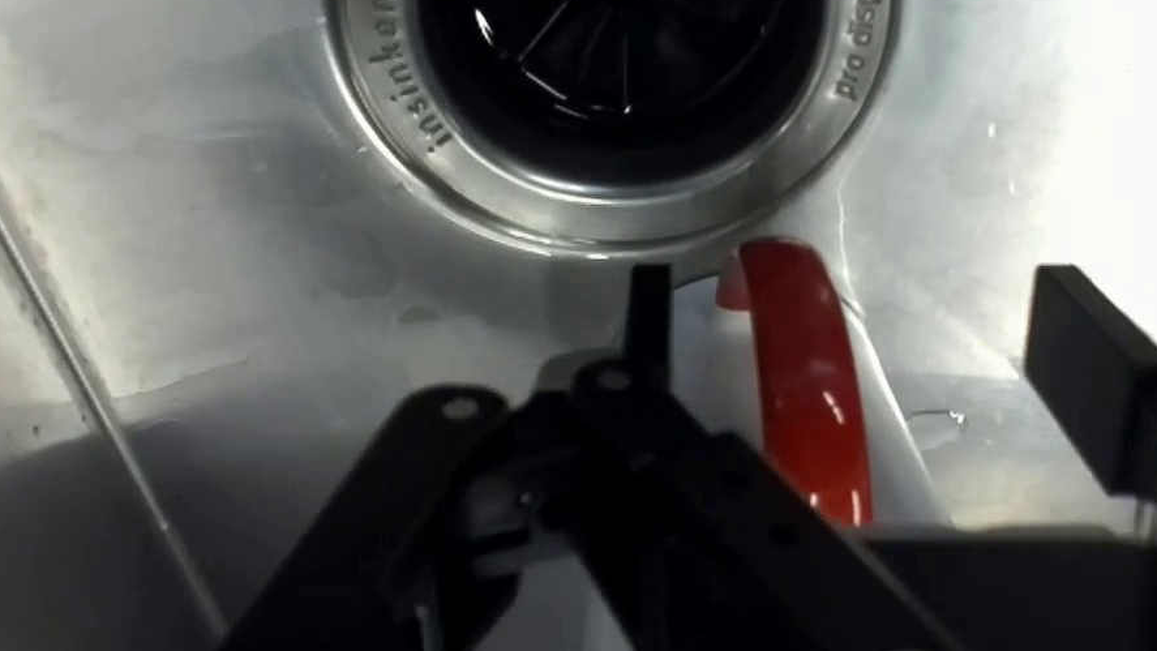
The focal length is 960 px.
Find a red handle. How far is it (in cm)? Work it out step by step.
Location: (775, 282)
Opposite edges: (760, 397), (855, 367)
Apparent span = √((855 - 760)² + (397 - 367)²) = 100 px
Physical span ≈ 1.6 cm
Depth = focal length · physical span / apparent span = 960 · 1.6 / 100 = 15.4 cm
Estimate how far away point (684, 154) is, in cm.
22.8
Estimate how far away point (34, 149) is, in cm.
20.7
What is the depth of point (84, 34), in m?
0.193
